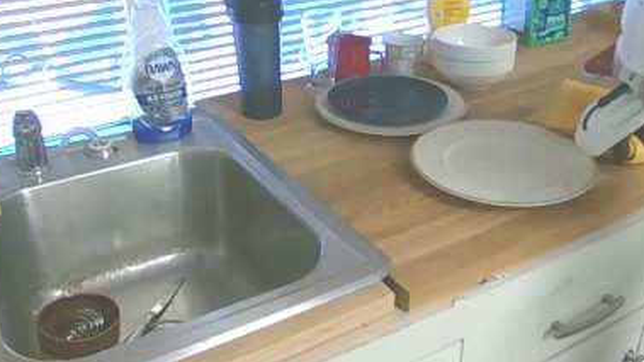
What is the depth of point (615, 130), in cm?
84.9
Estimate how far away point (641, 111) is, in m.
0.86
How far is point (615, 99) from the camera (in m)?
0.82
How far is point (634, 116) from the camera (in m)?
0.85
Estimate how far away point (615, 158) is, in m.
0.95
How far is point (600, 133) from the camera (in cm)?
83.2
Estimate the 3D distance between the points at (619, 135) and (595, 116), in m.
0.07
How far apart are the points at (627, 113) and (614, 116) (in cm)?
2.5
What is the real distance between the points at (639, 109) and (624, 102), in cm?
4.0
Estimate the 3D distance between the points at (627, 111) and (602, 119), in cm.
3.6
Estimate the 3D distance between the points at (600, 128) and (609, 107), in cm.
2.8
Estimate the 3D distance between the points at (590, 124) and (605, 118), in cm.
2.0
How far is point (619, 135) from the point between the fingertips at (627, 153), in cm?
12.9
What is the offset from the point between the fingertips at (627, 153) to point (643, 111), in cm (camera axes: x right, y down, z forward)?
-3.8, -5.8, -11.7
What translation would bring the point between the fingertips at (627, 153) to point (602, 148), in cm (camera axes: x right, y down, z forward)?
-8.6, -1.0, -10.9
